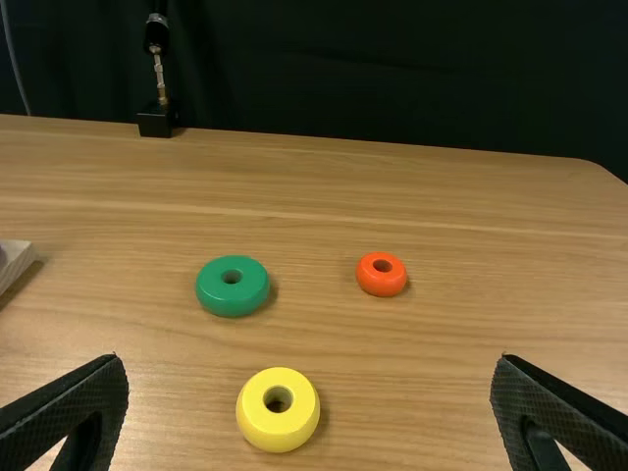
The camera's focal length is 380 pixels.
Query: Say how far pixel 118,34 is from pixel 179,447. I need it in m.
Result: 0.67
Query: Work out how far pixel 529,96 is from the camera's viewpoint. I need it in m.
Result: 0.66
Query: Find the distance between pixel 506,434 and the camera. I need it in m.
Result: 0.09
Query: Tell me how far into the scene pixel 416,257 sits, measured from the camera. I need it in m.
Result: 0.38
Query: Estimate the distance from the camera to pixel 179,447. I need it in m.
Result: 0.22
Query: Based on this photo, what's the distance between pixel 506,434 and pixel 291,330 (m)?
Result: 0.21
Query: Find which of pixel 291,330 and pixel 118,34 lies farther from the camera.
Result: pixel 118,34
Query: i need the depth for pixel 98,125
I need it in m.
Result: 0.58
